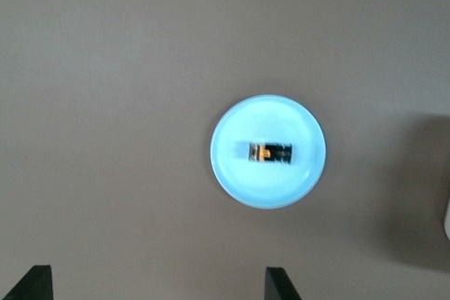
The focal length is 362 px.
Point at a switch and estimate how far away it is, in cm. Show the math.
Pixel: (269, 152)
Opposite edges: (249, 151), (290, 154)
Size in the image = √((290 - 249)² + (154 - 151)²) = 41 px
True size ≈ 6.6 cm
Depth = focal length · true size / size in the image = 362 · 6.6 / 41 = 58.3 cm
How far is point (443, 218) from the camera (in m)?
0.596
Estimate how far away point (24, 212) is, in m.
0.670
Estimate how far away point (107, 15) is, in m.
0.610
